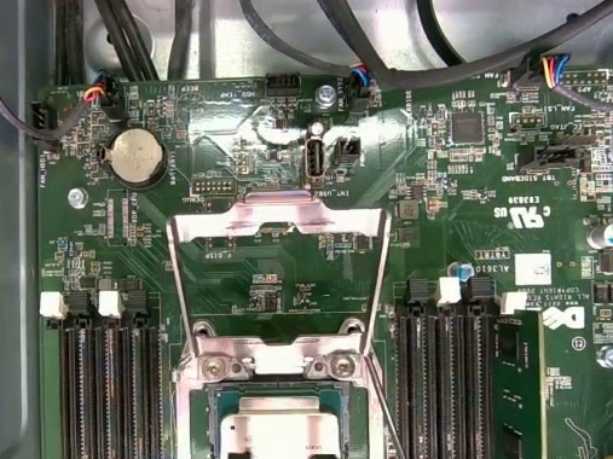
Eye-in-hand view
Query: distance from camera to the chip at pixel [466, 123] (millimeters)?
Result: It's 176 millimeters away.
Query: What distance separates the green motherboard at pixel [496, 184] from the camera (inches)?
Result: Estimated at 6.9 inches.
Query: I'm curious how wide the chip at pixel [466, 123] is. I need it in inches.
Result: roughly 0.5 inches
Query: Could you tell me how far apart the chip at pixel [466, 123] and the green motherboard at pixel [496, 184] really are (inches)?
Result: Looks like 1.0 inches.
